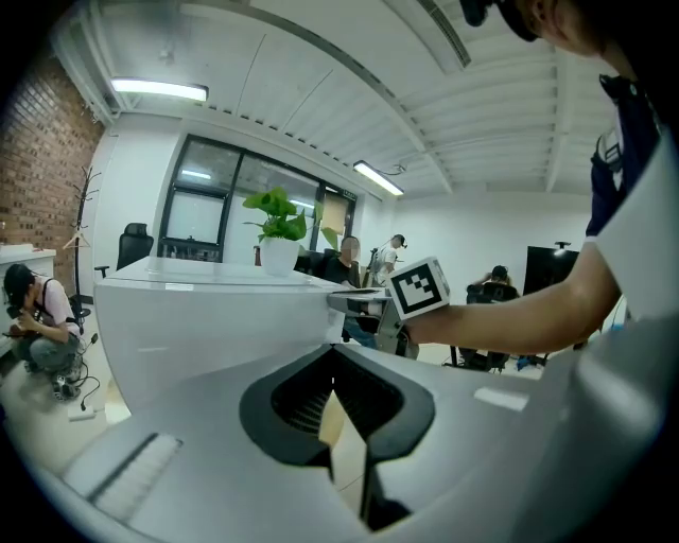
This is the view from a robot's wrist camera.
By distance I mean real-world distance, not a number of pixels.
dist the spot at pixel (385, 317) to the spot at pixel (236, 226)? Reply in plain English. It comes to 2.76 m.
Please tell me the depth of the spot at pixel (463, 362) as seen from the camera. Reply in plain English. It's about 1.22 m away.
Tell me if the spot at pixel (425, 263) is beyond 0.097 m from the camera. Yes
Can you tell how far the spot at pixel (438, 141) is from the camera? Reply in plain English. It's roughly 1.65 m from the lens.
